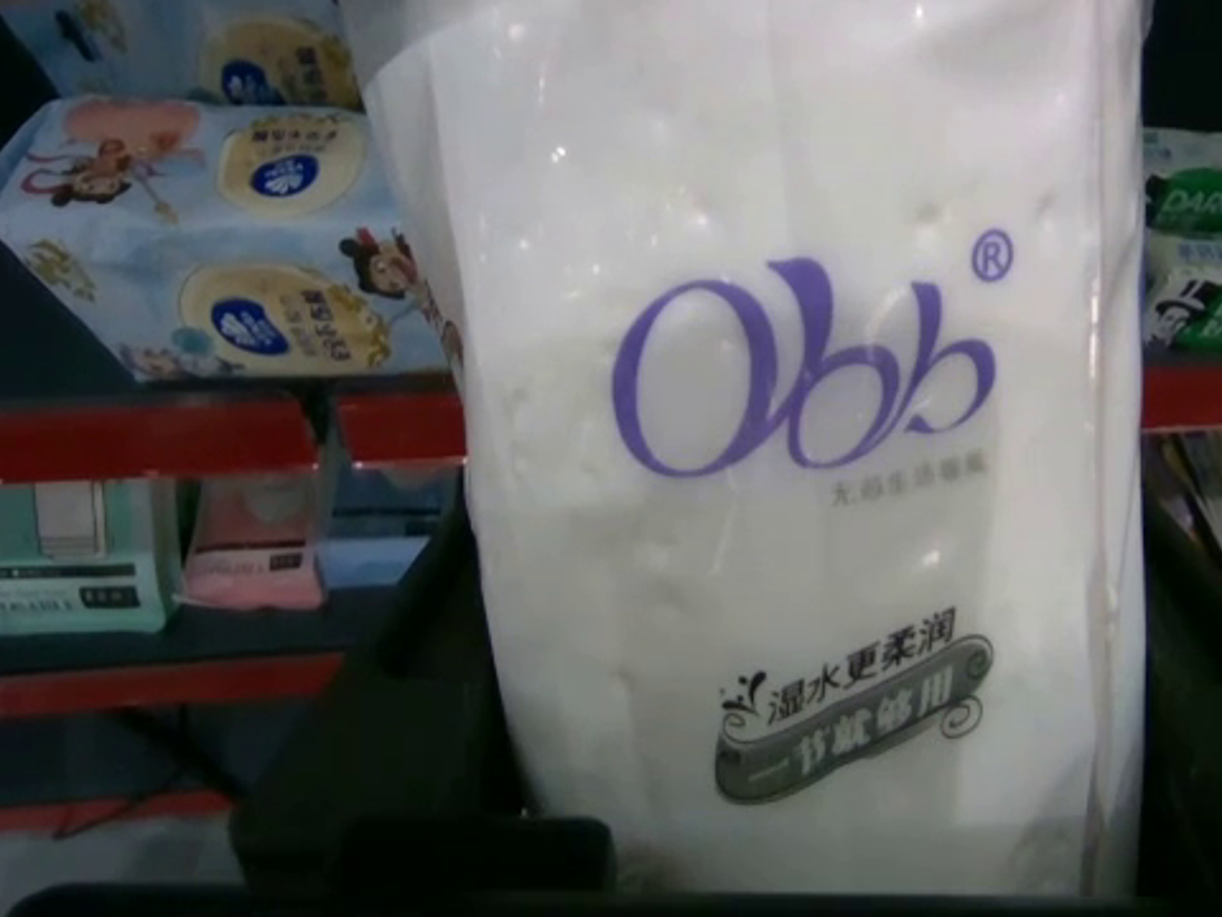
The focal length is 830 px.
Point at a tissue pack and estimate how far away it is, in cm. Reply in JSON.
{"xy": [199, 217], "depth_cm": 30.0}
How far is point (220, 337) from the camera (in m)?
0.343
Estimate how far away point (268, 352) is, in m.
0.355
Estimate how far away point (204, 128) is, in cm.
32.5
